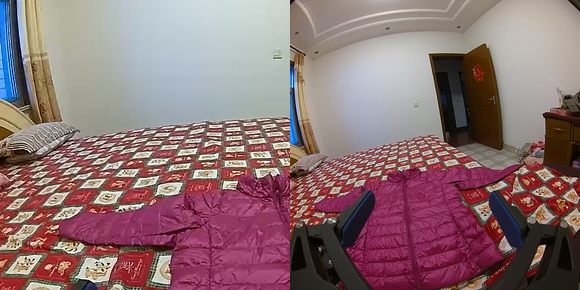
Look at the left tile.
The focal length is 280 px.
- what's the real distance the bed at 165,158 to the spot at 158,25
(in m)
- 1.70 m
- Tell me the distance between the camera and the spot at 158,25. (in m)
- 2.36 m
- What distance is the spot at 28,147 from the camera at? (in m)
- 1.49 m
